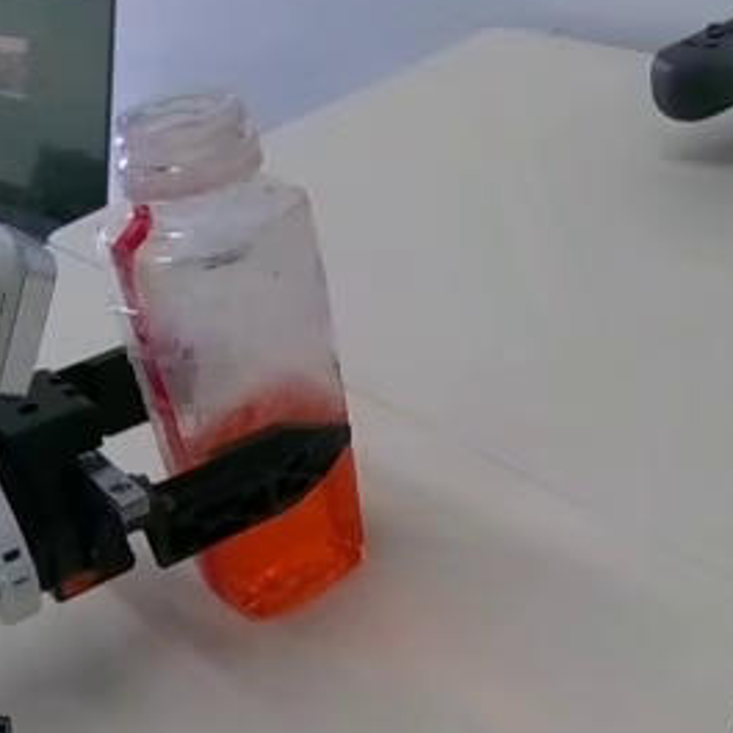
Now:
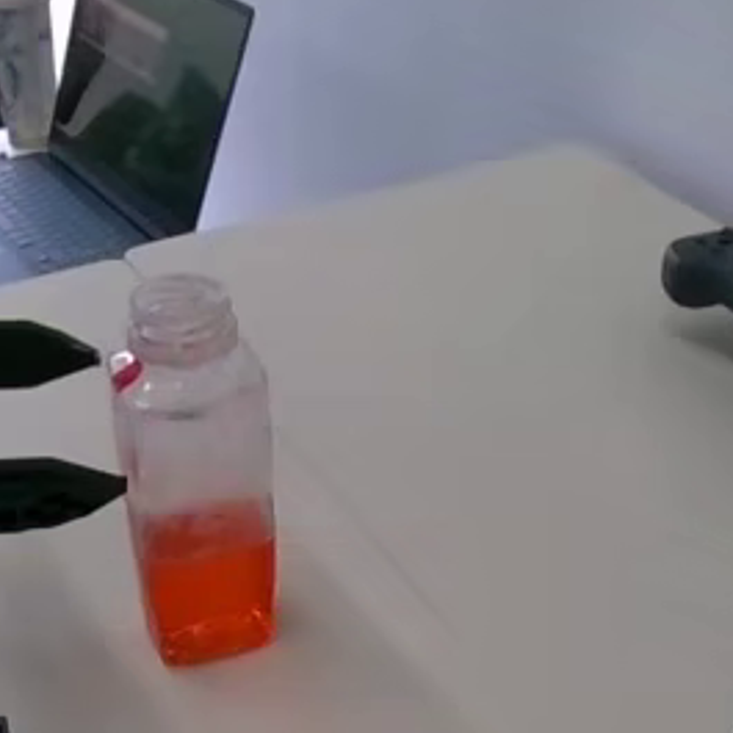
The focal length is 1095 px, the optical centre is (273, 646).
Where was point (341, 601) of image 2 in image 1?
[431, 500]
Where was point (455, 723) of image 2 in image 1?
[626, 591]
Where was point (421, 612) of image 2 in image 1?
[530, 487]
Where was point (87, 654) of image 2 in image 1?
[149, 633]
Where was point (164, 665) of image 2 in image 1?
[240, 626]
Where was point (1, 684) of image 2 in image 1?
[55, 693]
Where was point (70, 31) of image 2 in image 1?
out of view
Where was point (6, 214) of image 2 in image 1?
out of view
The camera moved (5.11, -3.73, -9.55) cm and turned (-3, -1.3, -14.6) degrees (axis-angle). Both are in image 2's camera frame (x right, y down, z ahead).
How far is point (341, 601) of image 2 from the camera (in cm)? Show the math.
In image 1: (431, 500)
Lens distortion: small
Corrected for the turn = (431, 500) rotated by (3, 1.3, 14.6) degrees = (497, 490)
Disparity in x = 497 − 341 = 156 px
Pixels from centre = 497 − 273 = 224 px
Depth = (focal length × move right − pixels from centre × move ahead) ÷ disparity = (1095 × 5.11 − 224 × (-9.55)) ÷ 156 = (5595.45 − (-2139.2)) ÷ 156 = 7734.65 ÷ 156 = 49.6 cm
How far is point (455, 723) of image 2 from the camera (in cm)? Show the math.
In image 1: (626, 591)
Lens distortion: small
Corrected for the turn = (626, 591) rotated by (3, 1.3, 14.6) degrees = (664, 628)
Disparity in x = 664 − 455 = 209 px
Pixels from centre = 664 − 273 = 391 px
Depth = (focal length × move right − pixels from centre × move ahead) ÷ disparity = (1095 × 5.11 − 391 × (-9.55)) ÷ 209 = (5595.45 − (-3734.05)) ÷ 209 = 9329.5 ÷ 209 = 44.6 cm
